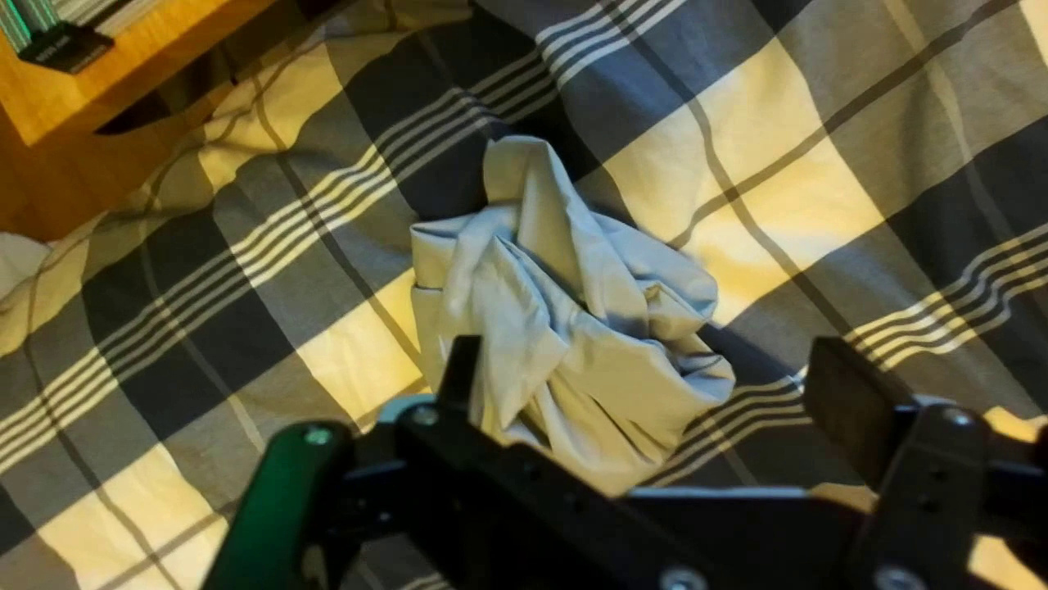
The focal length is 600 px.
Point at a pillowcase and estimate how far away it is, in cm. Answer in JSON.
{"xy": [566, 304], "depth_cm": 38.1}
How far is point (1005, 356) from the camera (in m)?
0.41
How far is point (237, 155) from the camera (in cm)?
51.0
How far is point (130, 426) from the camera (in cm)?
51.8
